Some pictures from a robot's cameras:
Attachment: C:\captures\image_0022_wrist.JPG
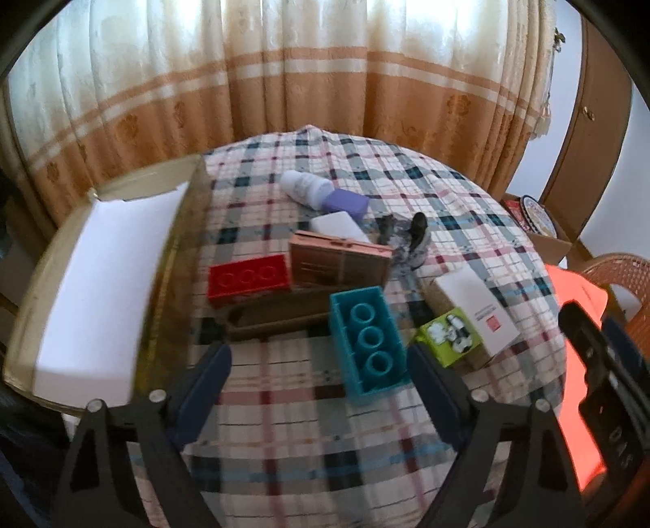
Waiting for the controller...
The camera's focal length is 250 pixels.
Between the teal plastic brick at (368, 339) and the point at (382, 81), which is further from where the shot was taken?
point at (382, 81)
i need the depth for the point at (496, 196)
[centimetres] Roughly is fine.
69
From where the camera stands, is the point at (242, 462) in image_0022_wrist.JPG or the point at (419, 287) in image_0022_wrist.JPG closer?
point at (242, 462) in image_0022_wrist.JPG
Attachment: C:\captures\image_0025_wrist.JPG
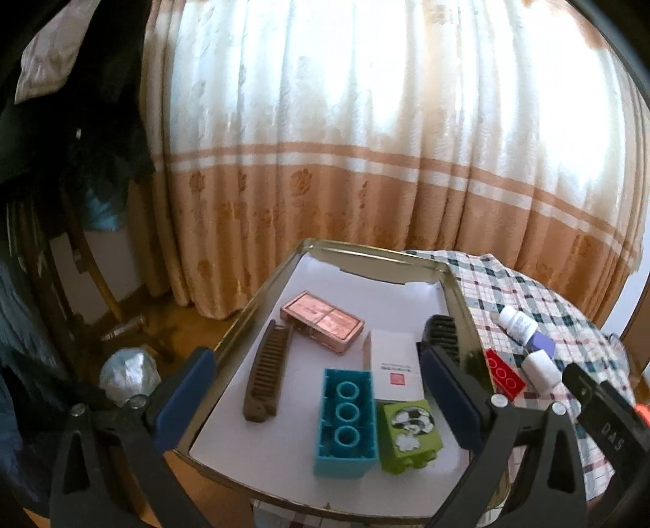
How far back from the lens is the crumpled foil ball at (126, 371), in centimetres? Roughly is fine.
56
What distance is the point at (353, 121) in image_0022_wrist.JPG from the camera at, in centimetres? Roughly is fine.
50
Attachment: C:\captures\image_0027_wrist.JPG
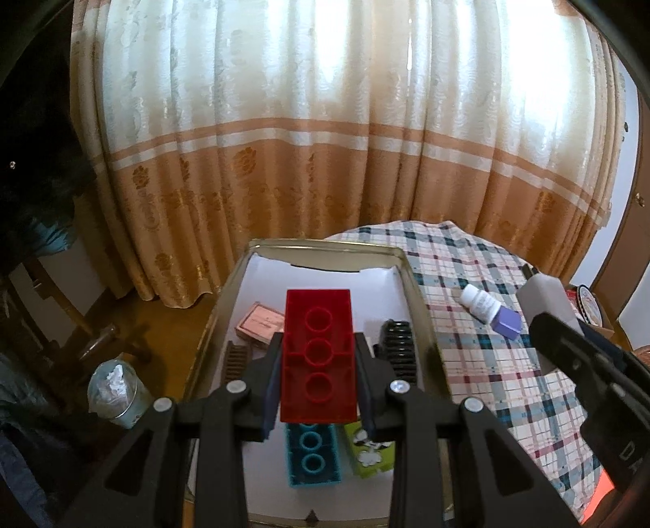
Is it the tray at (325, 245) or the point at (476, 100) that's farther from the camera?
point at (476, 100)
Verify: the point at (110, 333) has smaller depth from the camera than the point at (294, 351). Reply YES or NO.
NO
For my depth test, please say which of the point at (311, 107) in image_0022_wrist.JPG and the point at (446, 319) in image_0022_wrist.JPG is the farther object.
point at (311, 107) in image_0022_wrist.JPG
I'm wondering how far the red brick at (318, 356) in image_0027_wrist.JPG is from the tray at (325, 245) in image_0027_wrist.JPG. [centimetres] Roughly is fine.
22
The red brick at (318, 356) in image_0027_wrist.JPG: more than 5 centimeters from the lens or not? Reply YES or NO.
YES
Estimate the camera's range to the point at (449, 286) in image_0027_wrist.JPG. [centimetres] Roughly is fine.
33
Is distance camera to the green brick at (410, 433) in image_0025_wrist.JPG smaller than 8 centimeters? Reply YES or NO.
NO
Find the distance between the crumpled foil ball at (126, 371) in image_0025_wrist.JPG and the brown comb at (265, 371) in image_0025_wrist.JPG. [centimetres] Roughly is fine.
70
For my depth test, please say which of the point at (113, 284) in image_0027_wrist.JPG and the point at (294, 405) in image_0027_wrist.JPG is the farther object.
point at (113, 284) in image_0027_wrist.JPG
